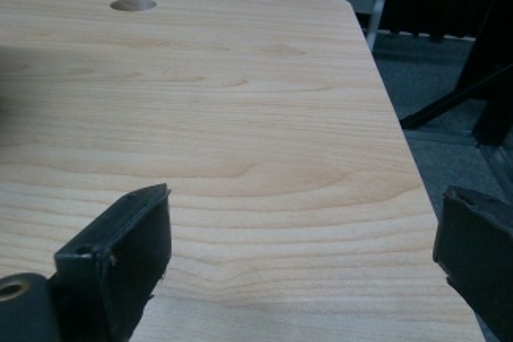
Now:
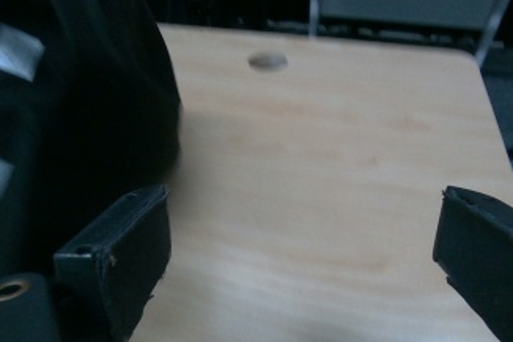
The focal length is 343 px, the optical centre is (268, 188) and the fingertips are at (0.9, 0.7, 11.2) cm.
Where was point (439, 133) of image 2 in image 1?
[314, 57]
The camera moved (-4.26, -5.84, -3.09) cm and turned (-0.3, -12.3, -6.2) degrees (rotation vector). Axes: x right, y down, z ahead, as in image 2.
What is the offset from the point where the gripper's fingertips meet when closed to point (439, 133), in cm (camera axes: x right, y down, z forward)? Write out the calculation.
Match in image 1: (314, 57)
Lens distortion: small
With the camera's turn undone = (314, 57) rotated by (0.3, 12.3, 6.2) degrees = (408, 57)
Shift in y = 57 − 133 = -76 px
Pixels from centre = 57 − 188 = -131 px
Depth = (focal length × move down − pixels from centre × move ahead) / shift = (343 × (-5.84) − (-131) × (-3.09)) / (-76) = (-2003.12 − 404.79) / (-76) = -2407.91 / (-76) = 31.7 cm
Right of the camera ≈ 16.0 cm
Down from the camera ≈ -5.1 cm
From the fingertips = (right, down, depth) − fingertips = (16.0, -5.1, 31.7) − (0.9, 0.7, 11.2) = (15.1, -5.8, 20.5) cm
If I closed now, would that point be between the fingertips? no
